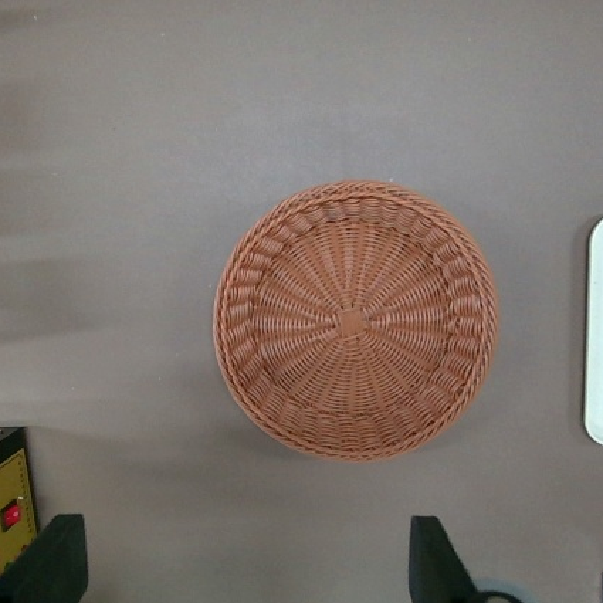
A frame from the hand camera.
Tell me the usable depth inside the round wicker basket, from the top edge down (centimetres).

4.6

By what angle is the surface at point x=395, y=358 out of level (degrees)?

1

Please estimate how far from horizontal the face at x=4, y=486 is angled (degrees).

87

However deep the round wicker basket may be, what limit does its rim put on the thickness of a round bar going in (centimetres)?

27.3

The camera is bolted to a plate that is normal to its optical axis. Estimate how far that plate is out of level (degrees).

6

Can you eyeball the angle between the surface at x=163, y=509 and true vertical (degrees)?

90

